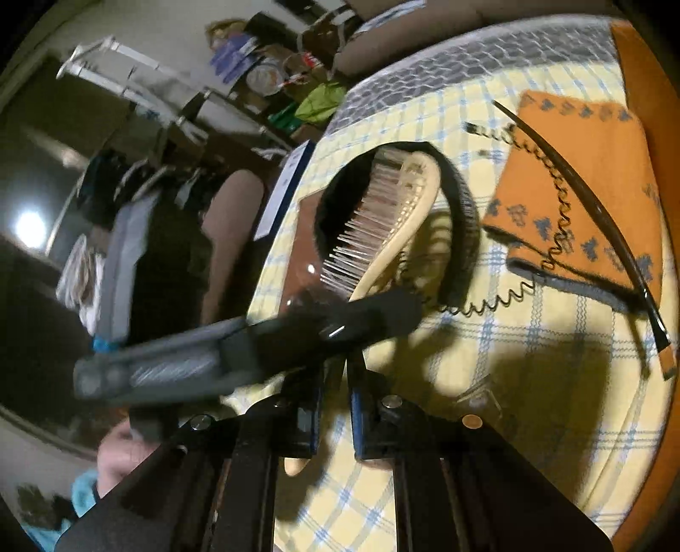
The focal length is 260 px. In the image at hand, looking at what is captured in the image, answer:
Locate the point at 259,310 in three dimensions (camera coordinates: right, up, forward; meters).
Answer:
(-0.099, -0.038, 0.335)

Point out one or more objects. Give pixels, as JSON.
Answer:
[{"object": "hairbrush", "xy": [395, 229]}]

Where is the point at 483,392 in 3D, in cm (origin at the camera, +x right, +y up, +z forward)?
(8.4, -6.2, 12.1)

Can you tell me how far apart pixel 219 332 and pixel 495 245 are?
0.530ft

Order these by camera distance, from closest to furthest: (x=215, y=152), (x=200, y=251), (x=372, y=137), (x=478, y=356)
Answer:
(x=478, y=356), (x=200, y=251), (x=372, y=137), (x=215, y=152)

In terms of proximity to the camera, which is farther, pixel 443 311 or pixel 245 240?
pixel 245 240

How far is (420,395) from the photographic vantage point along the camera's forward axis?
149 millimetres

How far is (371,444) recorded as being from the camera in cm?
6.2

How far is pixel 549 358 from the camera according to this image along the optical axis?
0.100 meters

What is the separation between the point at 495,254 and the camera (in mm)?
144

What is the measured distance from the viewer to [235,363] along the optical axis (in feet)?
0.237

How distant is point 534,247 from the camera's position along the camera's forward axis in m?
0.114

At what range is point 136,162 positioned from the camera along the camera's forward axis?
2.616 ft

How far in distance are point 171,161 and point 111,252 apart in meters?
1.240

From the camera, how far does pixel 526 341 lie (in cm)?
11.4

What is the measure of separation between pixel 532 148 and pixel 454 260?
9.7 cm

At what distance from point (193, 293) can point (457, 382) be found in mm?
163

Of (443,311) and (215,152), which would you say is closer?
(443,311)
